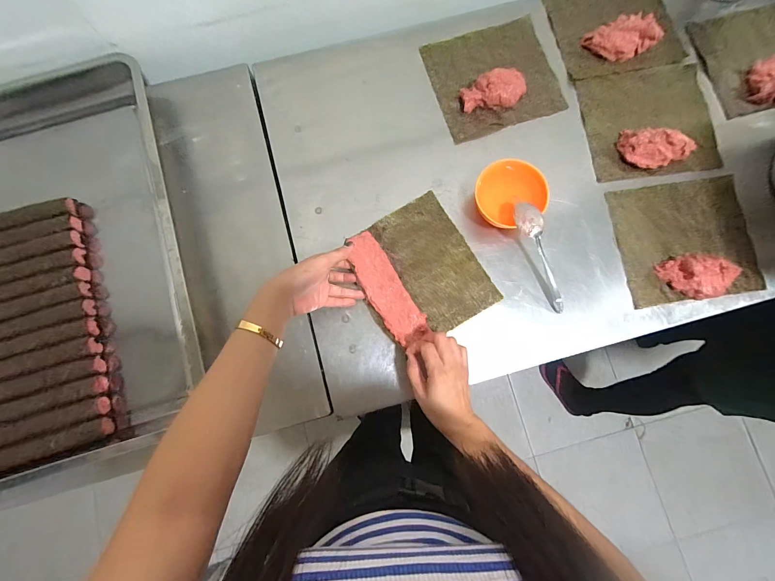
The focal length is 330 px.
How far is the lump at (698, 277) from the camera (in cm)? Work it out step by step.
Opposite edges: (654, 271), (742, 271)
Physical size across the view ~ 12.9 cm
Size in pixels = 742 - 654 = 88 px
Depth = focal length * physical size / size in pixels = 330 * 12.9 / 88 = 48.4 cm
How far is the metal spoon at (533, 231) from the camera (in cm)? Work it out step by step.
Opposite edges: (523, 202), (555, 312)
Physical size across the view ~ 16.6 cm
Size in pixels = sqrt((555 - 523)**2 + (312 - 202)**2) = 115 px
Depth = focal length * physical size / size in pixels = 330 * 16.6 / 115 = 47.6 cm
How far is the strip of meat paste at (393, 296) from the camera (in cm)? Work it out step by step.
Opposite edges: (351, 237), (417, 340)
Physical size across the view ~ 18.0 cm
Size in pixels = sqrt((417 - 351)**2 + (340 - 237)**2) = 122 px
Depth = focal length * physical size / size in pixels = 330 * 18.0 / 122 = 48.7 cm
